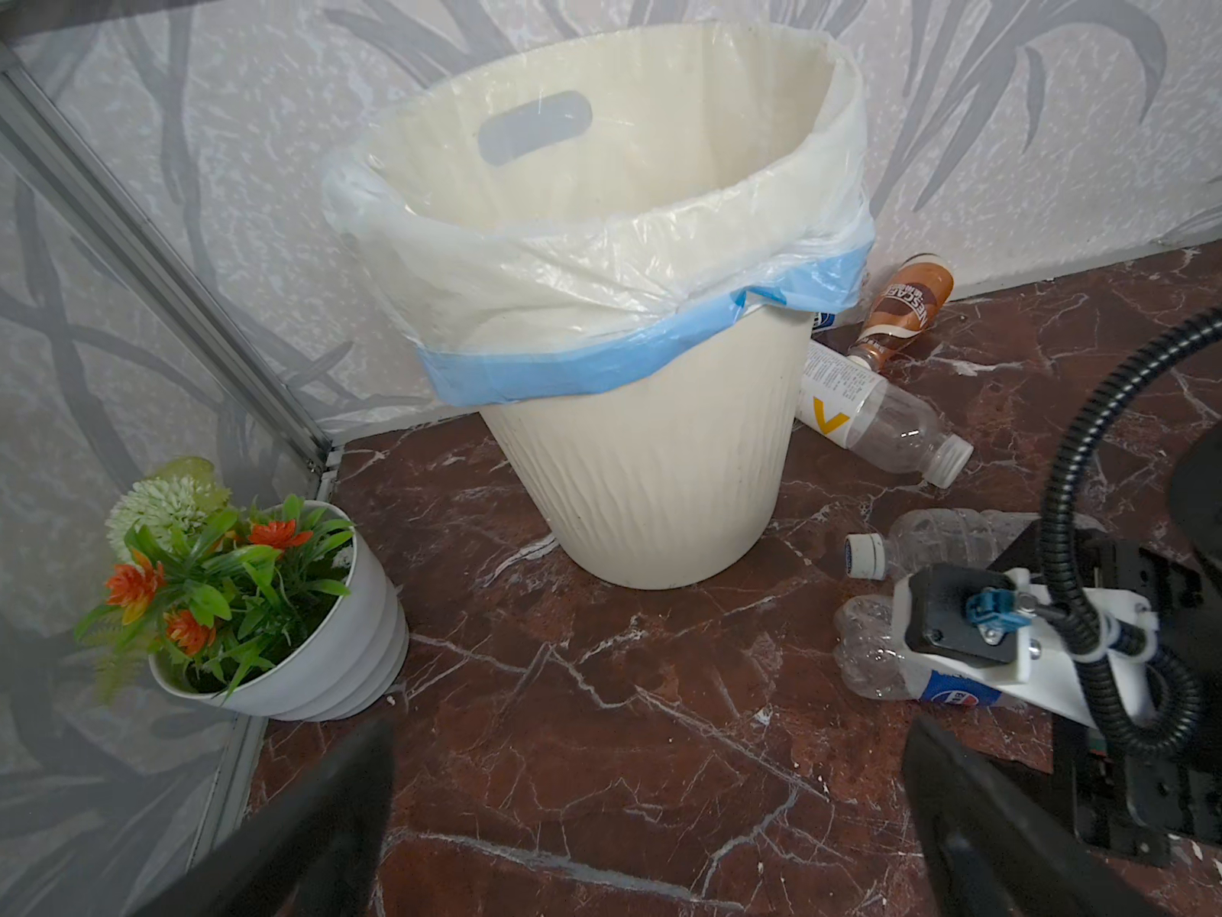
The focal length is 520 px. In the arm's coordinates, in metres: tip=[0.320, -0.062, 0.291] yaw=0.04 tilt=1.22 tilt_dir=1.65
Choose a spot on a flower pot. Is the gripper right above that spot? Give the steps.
Flower pot: pixel (330, 635)
Spot straight below the gripper: (702, 899)
Gap right in the picture ~ -0.216 m
Gap up in the picture ~ 0.117 m
Picture right, in the arm's axes = (cos(yaw), sin(yaw)) = (cos(0.04), sin(0.04)) = (0.999, 0.040)
Picture up, in the arm's axes = (-sin(yaw), cos(yaw)) = (-0.040, 0.999)
Move = gap right * picture right + gap up * picture up = -0.216 * (0.999, 0.040) + 0.117 * (-0.040, 0.999) = (-0.220, 0.108) m
Goal = tip + move = (0.320, -0.062) + (-0.220, 0.108) = (0.100, 0.046) m
Distance to move = sqrt((-0.220)**2 + 0.108**2) = 0.245 m
Lined up (within 0.02 m)? 0.245 >= 0.02, so no
